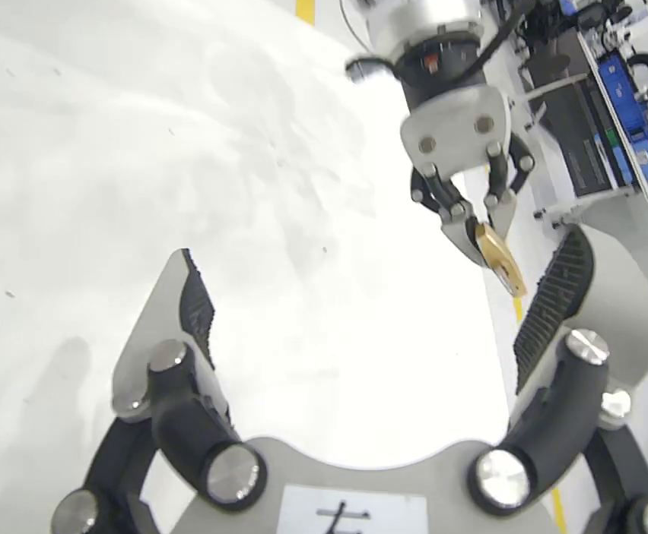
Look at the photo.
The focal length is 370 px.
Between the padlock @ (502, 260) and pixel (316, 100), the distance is 11.7 in.
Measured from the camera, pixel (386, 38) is 9.1 in away.
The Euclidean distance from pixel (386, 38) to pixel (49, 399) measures 12.2 in.
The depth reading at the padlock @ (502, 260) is 9.1 in.
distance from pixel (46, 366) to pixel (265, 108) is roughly 11.3 in
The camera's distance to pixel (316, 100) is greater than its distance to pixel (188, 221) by 4.7 in.
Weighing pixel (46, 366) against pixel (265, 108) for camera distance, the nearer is pixel (46, 366).
